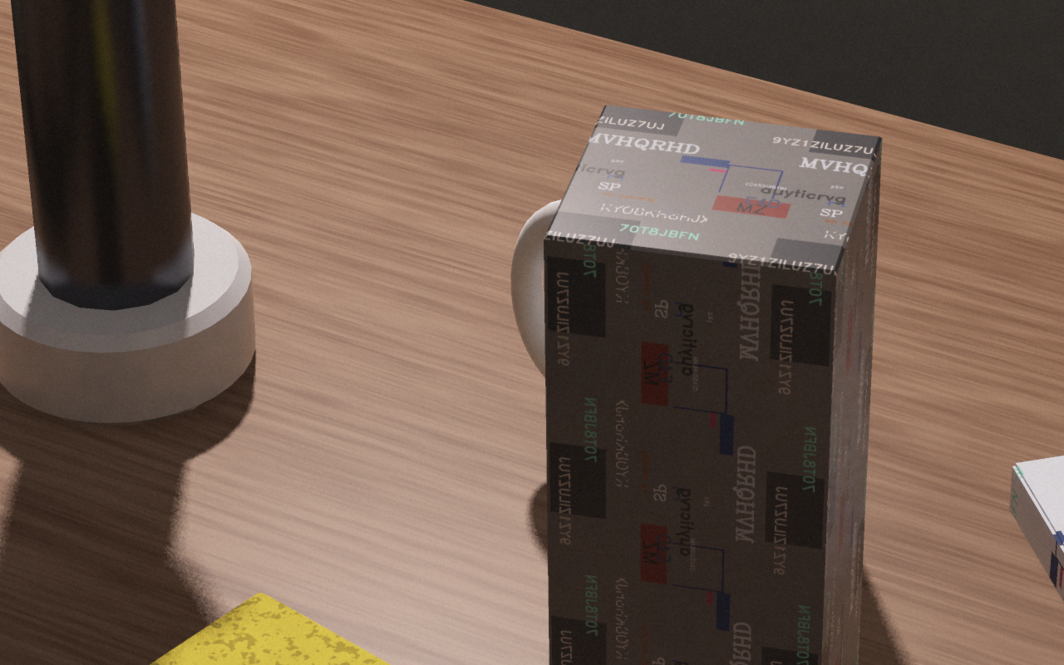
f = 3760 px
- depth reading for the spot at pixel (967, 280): 126.2 centimeters
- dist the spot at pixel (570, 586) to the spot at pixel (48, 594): 23.2 centimeters
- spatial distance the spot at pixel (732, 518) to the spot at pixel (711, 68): 47.4 centimeters
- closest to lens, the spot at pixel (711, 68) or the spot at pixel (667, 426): the spot at pixel (667, 426)
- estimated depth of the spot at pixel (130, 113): 115.3 centimeters
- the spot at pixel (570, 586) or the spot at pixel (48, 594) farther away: the spot at pixel (48, 594)
